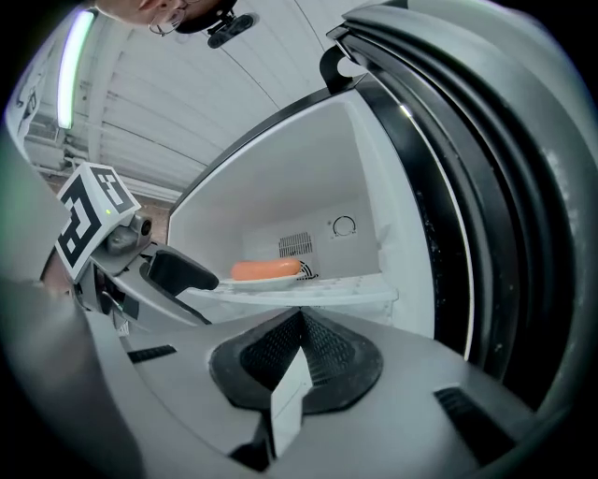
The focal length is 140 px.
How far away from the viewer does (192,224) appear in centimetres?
25.8

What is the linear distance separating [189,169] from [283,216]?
2.71m

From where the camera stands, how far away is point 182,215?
0.747ft

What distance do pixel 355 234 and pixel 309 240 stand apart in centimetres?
9.7

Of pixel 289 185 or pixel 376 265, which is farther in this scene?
pixel 376 265

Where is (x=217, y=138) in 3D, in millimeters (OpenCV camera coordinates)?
(-1140, -1339, 1504)

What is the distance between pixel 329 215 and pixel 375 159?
0.21 meters

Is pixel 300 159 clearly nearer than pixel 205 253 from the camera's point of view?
Yes

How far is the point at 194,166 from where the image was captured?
1.79m

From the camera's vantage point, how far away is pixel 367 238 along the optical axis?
0.801 feet

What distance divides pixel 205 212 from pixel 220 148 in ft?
7.07

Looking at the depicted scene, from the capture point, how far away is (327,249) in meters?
0.28

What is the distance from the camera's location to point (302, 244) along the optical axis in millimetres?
310

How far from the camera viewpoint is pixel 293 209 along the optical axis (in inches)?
10.82

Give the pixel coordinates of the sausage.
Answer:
(265, 270)

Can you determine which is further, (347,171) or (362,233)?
(362,233)

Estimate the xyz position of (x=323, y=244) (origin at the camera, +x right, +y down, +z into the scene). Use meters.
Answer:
(0.047, 0.015, 0.287)

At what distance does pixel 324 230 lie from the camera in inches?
11.37
